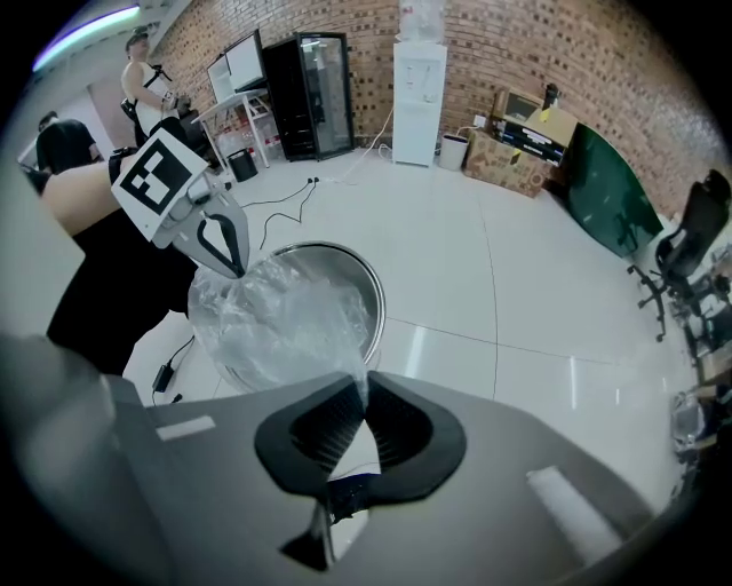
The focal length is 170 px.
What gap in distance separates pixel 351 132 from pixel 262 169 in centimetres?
91.7

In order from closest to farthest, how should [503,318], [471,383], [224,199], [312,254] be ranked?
[224,199] → [312,254] → [471,383] → [503,318]

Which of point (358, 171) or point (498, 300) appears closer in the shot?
point (498, 300)

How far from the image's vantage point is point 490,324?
480 mm

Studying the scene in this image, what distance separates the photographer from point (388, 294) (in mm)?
560

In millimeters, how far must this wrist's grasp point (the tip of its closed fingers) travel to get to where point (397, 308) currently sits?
438

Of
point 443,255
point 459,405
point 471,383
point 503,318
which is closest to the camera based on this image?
point 459,405

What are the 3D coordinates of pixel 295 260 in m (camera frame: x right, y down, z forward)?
(-0.122, -0.047, 0.280)

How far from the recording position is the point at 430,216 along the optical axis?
30.16 inches

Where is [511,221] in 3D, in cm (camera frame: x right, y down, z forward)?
(80.1, -36.6, 75.1)

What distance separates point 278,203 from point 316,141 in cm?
73.2

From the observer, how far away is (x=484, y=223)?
0.737 metres

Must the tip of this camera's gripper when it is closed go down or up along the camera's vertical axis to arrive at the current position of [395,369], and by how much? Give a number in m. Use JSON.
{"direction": "down", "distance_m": 0.168}

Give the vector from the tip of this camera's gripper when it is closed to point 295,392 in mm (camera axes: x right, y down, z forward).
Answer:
(-29, -1, -31)

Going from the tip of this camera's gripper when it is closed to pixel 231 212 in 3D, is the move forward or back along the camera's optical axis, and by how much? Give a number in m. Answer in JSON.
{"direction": "forward", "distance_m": 0.073}

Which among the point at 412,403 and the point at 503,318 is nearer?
the point at 412,403

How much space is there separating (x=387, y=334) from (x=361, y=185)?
88.8cm

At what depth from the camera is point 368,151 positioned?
1.322 m

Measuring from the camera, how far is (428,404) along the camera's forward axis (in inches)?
2.60

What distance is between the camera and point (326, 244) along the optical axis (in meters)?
0.277

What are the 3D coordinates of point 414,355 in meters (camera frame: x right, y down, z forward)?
(0.134, 0.189, 0.454)

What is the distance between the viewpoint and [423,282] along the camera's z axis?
576 millimetres

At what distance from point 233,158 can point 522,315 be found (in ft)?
7.039

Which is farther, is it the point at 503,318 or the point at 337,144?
the point at 337,144

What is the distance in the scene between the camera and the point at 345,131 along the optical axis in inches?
47.90

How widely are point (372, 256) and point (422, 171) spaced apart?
906 mm

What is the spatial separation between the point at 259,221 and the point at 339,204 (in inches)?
18.20
